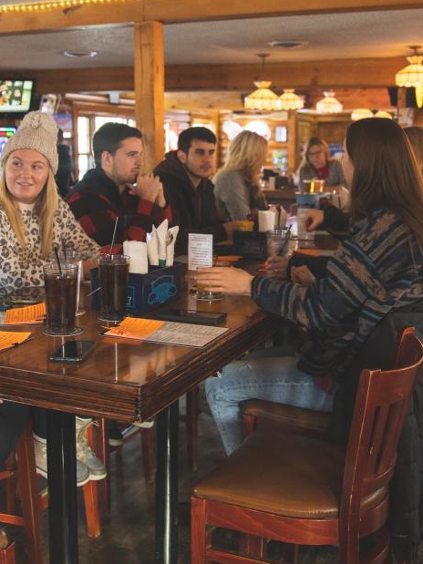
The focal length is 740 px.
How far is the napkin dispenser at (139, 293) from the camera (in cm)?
226.0
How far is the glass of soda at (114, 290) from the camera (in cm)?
211.9
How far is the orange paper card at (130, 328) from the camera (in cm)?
200.1
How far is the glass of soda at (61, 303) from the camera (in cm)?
197.8
